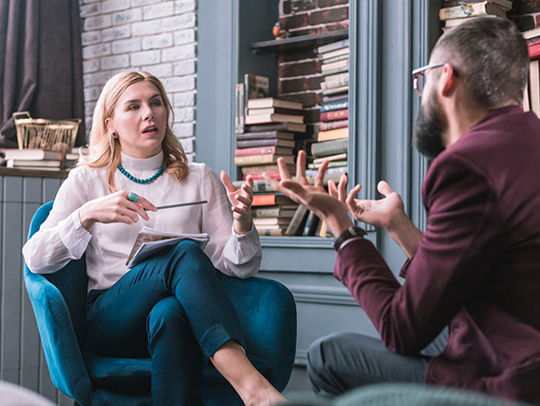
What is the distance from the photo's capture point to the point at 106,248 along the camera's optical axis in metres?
2.32

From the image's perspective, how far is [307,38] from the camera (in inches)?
136

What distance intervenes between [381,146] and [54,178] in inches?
61.5

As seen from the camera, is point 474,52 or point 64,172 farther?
point 64,172

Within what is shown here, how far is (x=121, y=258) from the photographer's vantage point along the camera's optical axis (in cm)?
232

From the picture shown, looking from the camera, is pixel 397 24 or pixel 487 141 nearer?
pixel 487 141

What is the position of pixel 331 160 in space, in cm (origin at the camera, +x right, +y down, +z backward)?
(29, -20, -337)

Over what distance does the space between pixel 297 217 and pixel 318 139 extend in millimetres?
391

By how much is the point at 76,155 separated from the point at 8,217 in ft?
1.82

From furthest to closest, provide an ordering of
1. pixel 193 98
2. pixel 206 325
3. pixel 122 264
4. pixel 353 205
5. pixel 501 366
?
pixel 193 98 > pixel 122 264 > pixel 206 325 > pixel 353 205 > pixel 501 366

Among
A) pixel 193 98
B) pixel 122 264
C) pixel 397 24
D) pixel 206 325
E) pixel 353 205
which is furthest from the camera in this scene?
pixel 193 98

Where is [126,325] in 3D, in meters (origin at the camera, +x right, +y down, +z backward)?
(-0.41, 0.35, -2.08)

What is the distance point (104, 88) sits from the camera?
251 cm

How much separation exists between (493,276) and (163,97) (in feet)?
5.13

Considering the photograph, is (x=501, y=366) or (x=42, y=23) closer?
(x=501, y=366)

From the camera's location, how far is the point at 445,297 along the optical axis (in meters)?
1.22

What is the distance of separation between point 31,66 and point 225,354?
8.36ft

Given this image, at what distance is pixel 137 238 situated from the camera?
2139 mm

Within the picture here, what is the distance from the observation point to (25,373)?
3285mm

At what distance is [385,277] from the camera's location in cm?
135

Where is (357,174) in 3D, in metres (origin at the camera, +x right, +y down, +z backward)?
(0.39, -0.13, -3.20)

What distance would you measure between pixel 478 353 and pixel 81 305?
1.38 meters

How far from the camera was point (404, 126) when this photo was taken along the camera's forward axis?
3084mm
